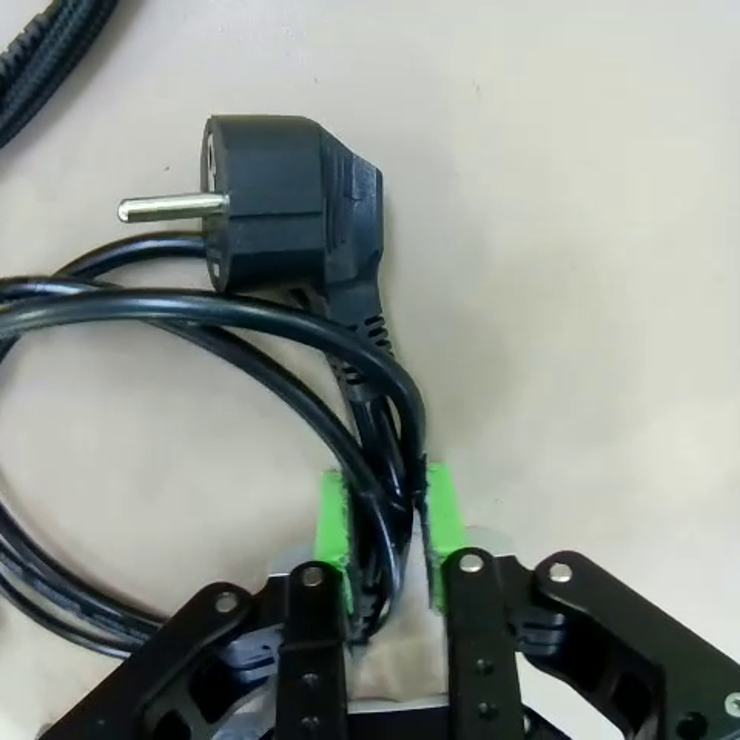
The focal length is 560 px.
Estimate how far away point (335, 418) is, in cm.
14.3
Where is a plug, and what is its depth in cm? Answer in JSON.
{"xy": [290, 204], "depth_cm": 10.4}
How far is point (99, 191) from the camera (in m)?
0.133
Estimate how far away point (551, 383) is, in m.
0.144
